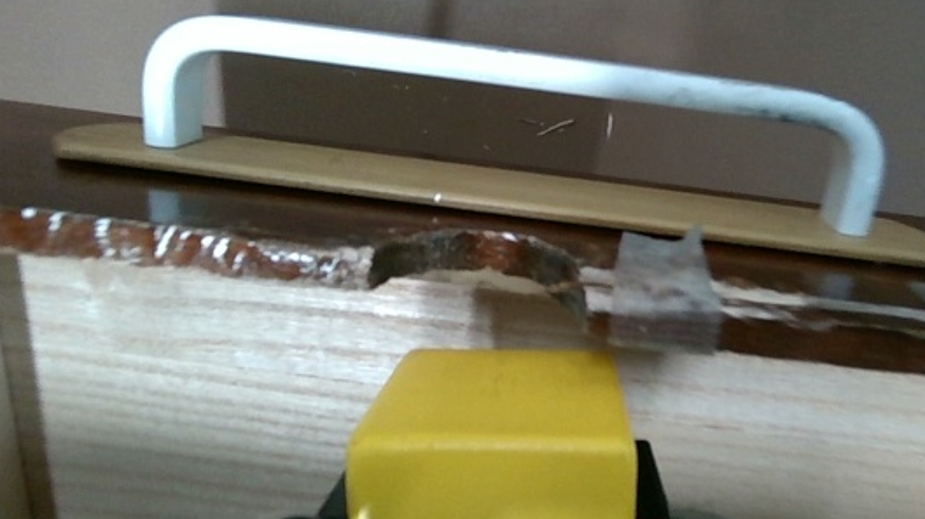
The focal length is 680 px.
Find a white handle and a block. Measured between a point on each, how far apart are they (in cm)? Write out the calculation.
White handle: at (516, 70), depth ≈ 14.5 cm
Block: at (490, 479), depth ≈ 12.0 cm
Offset in the image plane ≈ 7.8 cm
Depth offset = 14.5 − 12.0 = 2.5 cm
Straight-line distance = √(offset in the image plane² + depth offset²) = √(7.8² + 2.5²) = 8.2 cm
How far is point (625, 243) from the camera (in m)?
0.14
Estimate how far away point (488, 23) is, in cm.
28.7
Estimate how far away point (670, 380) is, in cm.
20.3
